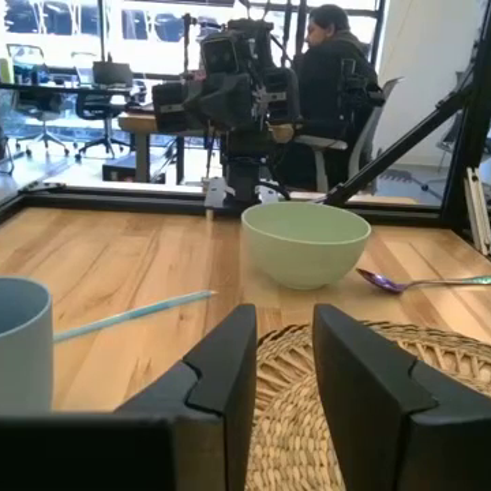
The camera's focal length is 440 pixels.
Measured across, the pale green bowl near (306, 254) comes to 135 millimeters.
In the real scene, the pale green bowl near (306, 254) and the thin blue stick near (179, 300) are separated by 148 millimeters, point to point.
